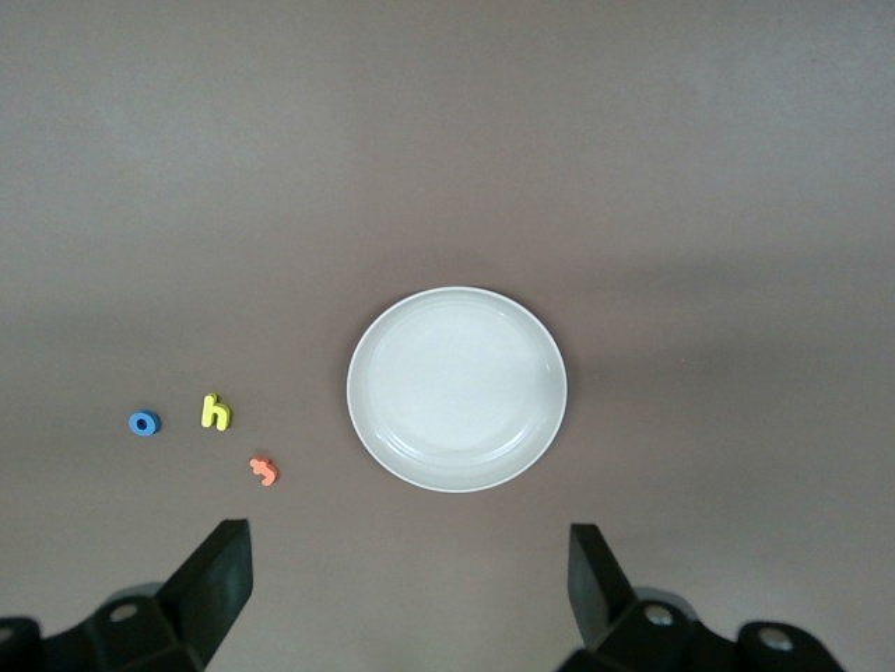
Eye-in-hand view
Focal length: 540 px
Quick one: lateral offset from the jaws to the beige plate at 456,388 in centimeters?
right 1.9

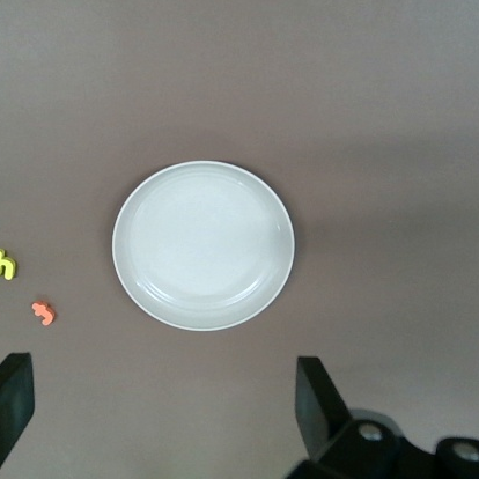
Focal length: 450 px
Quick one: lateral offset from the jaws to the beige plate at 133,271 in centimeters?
left 5.9

